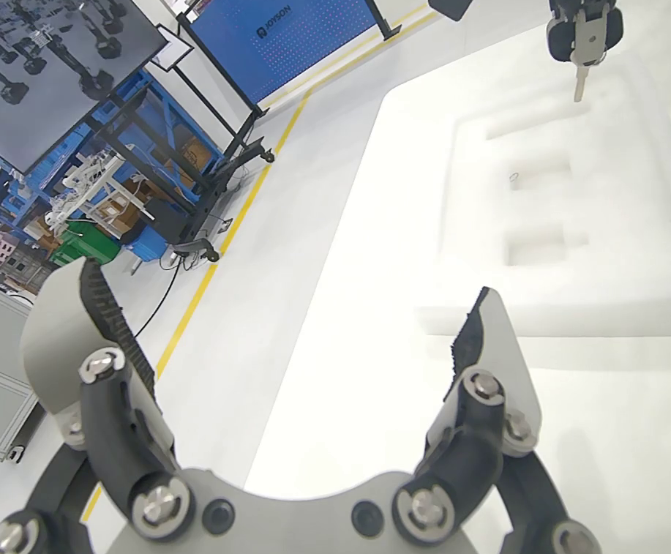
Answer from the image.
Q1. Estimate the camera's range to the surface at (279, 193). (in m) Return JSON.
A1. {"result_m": 2.220}

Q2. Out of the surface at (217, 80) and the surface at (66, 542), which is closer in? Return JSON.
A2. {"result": "surface at (66, 542)"}

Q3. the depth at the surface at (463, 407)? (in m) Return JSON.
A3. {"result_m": 0.086}

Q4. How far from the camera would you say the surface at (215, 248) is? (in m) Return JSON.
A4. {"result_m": 2.272}

